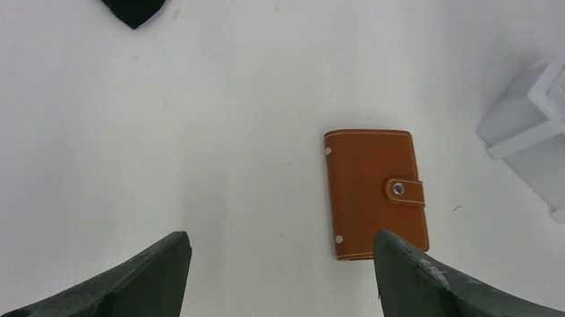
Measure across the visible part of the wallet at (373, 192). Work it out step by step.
Actual size ≈ 7.8 cm
Edge pixels: (330, 197), (422, 187)
Size in the image = √((422 − 330)² + (197 − 187)²) = 93 px
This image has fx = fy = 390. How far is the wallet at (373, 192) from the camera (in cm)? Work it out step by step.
Depth = focal length × actual size ÷ size in the image = 390 × 7.8 ÷ 93 = 32.7 cm
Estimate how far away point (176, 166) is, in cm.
29.1
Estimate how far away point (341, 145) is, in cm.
31.4
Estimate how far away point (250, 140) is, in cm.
31.3
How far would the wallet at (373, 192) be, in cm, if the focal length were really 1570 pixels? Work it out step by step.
Depth = focal length × actual size ÷ size in the image = 1570 × 7.8 ÷ 93 = 131.7 cm
